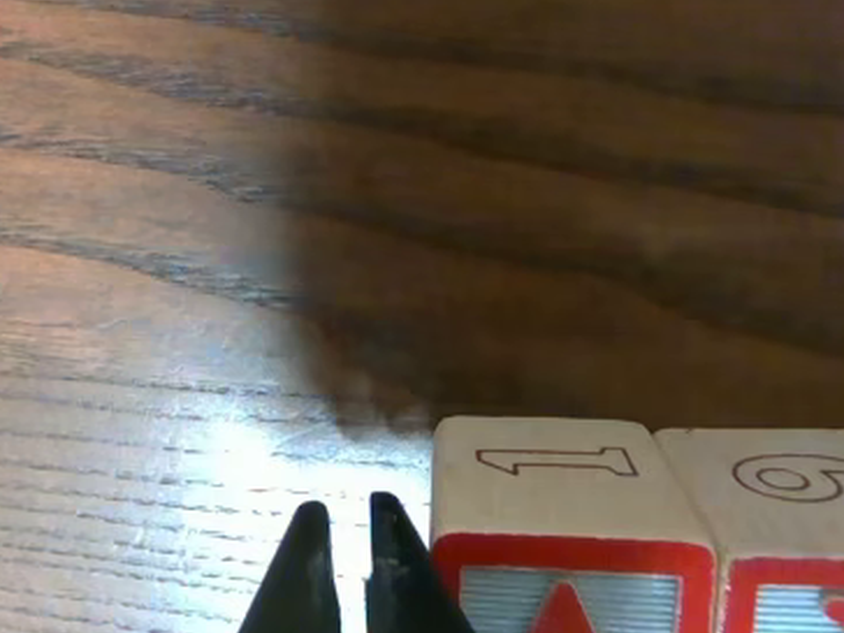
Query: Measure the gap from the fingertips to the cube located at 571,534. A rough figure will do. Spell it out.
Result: Thirty-two millimetres
